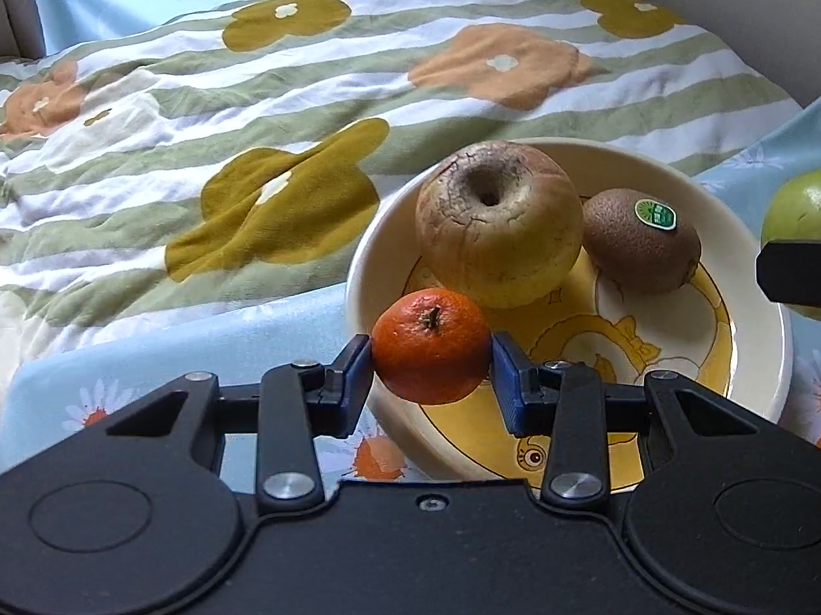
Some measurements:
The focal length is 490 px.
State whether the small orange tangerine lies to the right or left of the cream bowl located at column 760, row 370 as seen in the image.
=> left
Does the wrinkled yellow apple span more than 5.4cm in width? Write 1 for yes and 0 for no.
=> 1
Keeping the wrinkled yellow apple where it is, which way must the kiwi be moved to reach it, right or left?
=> left
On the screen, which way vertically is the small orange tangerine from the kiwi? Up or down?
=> down
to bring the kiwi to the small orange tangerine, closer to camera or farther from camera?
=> closer
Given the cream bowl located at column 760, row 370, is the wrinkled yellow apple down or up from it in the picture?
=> up
